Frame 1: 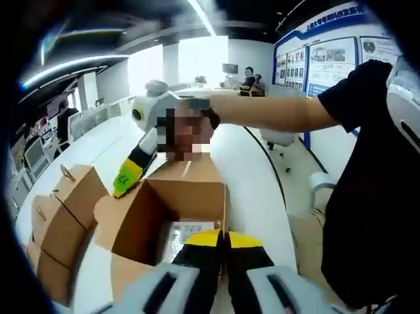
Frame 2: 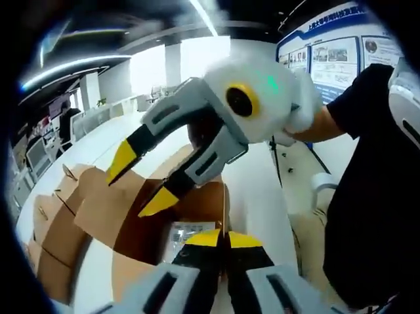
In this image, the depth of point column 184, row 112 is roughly 4.5 inches.
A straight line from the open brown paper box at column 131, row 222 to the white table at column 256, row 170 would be 10.4 inches long.
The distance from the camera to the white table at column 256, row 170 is 12.1 inches.
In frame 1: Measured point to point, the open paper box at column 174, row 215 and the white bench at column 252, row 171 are 7.7 inches apart.
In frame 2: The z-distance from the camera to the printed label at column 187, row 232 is 6.8 inches.
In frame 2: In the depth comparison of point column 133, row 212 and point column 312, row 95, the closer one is point column 312, row 95.
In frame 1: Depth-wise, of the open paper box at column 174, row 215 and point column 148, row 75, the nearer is the open paper box at column 174, row 215.
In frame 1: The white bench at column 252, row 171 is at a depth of 12.0 inches.
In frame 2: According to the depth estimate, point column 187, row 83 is 4.3 inches from the camera.
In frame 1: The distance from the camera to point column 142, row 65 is 121.9 inches.
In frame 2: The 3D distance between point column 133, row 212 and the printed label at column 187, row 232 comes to 3.2 inches.
